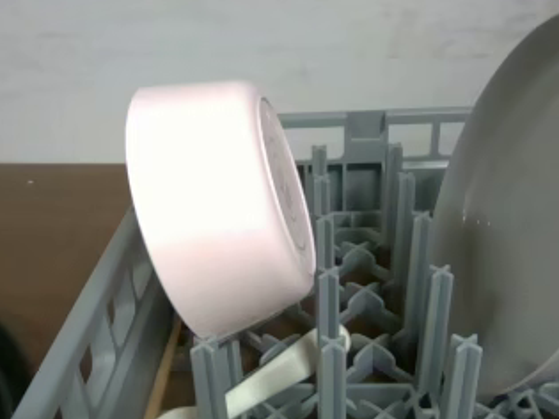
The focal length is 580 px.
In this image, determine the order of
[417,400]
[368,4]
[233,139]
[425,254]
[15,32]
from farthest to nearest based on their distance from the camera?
[15,32]
[368,4]
[425,254]
[417,400]
[233,139]

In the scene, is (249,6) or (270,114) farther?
(249,6)

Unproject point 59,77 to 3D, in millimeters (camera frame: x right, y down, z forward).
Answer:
(-240, -144, 625)

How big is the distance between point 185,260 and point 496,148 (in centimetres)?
21.0

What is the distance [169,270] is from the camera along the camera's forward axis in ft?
0.70

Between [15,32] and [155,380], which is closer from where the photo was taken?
[155,380]

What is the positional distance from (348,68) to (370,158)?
0.476 ft

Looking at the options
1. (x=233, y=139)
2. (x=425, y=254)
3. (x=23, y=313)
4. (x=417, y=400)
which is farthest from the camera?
(x=23, y=313)

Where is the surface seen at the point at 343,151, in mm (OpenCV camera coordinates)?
(54, -48, 494)

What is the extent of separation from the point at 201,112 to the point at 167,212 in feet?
0.14

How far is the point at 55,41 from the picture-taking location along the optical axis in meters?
0.61

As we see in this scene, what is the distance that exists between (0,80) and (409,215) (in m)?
0.49

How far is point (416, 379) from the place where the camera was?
30.8cm

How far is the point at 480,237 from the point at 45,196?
17.43 inches

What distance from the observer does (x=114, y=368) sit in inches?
10.32

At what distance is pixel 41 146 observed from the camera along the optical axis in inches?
26.22

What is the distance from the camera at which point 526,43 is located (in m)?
0.31

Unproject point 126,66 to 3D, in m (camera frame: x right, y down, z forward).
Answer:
(-0.162, -0.151, 0.611)

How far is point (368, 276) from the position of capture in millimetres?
418

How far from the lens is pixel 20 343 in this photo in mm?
357

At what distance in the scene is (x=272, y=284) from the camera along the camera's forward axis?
0.750 ft

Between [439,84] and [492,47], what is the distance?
58 millimetres
